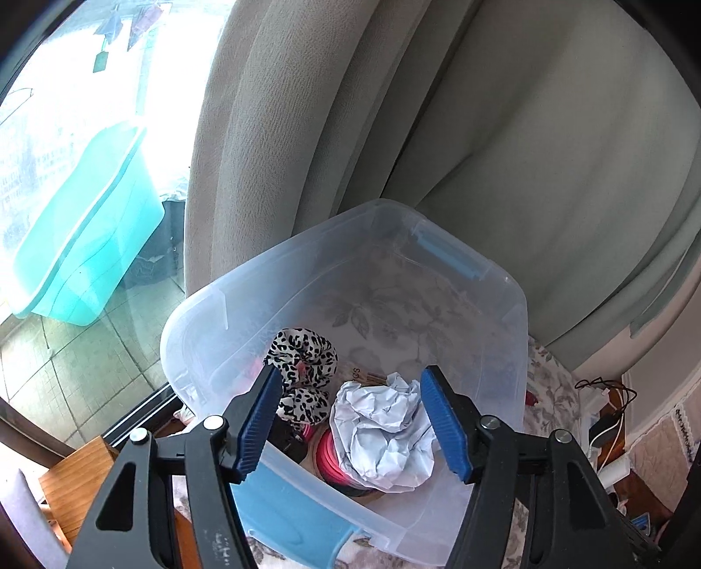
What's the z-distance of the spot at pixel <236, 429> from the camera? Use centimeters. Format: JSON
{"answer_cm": 7.1}
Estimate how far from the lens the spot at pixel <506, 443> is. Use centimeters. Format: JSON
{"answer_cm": 6.0}
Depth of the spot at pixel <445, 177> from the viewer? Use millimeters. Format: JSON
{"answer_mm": 387}
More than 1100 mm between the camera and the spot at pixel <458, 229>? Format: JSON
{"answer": false}
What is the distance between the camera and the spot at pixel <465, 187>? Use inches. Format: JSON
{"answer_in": 15.3}
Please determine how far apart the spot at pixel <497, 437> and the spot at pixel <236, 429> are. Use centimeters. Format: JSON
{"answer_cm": 7.9}
